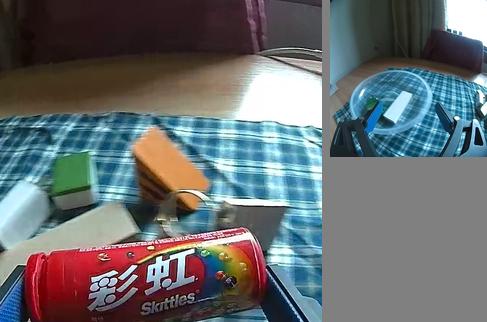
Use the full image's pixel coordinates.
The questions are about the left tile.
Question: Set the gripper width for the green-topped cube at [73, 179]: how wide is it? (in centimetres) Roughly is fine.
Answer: 3 centimetres

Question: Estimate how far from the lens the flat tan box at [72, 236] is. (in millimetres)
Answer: 167 millimetres

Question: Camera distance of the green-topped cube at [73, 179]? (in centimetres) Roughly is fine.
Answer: 20 centimetres

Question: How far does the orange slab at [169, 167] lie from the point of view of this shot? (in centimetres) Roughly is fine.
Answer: 19 centimetres

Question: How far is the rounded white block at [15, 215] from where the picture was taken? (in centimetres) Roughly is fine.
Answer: 17 centimetres

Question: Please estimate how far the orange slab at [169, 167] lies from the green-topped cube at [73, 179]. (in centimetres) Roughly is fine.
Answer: 7 centimetres

